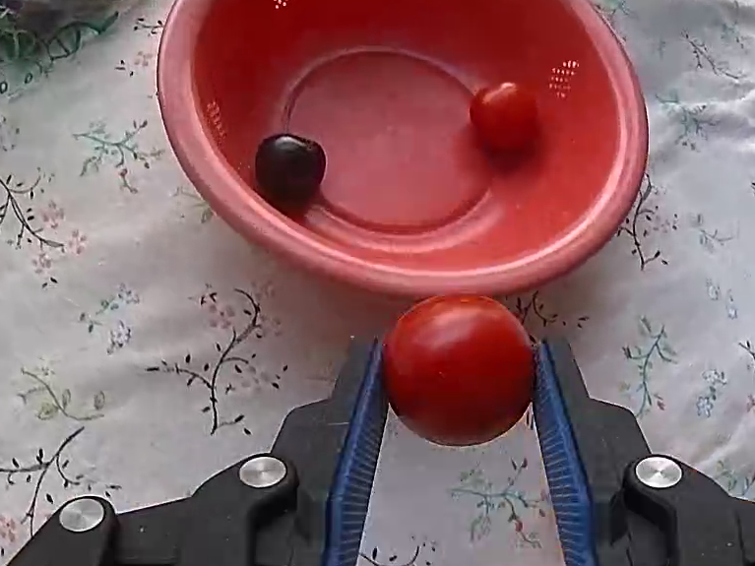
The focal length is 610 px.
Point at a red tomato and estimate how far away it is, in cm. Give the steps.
Location: (457, 355)
Edges: (385, 371), (533, 371)
Apparent span = 533 − 385 = 148 px
Actual span ≈ 2.8 cm
Distance = focal length × actual span / apparent span = 610 × 2.8 / 148 = 11.5 cm
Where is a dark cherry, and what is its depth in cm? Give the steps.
Location: (287, 169)
Edges: (254, 162), (322, 179)
Apparent span = √((322 − 254)² + (179 − 162)²) = 70 px
Actual span ≈ 2.8 cm
Distance = focal length × actual span / apparent span = 610 × 2.8 / 70 = 24.4 cm
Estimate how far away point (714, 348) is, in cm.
26.9
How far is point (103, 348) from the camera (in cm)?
19.5
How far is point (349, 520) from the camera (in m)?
0.077
